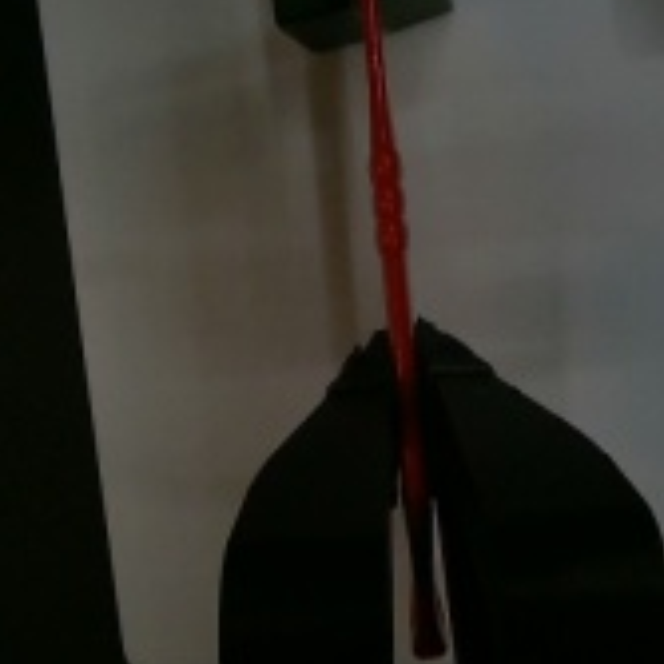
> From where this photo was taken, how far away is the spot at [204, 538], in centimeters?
~22 cm.
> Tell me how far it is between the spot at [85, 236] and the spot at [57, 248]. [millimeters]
~11 mm.
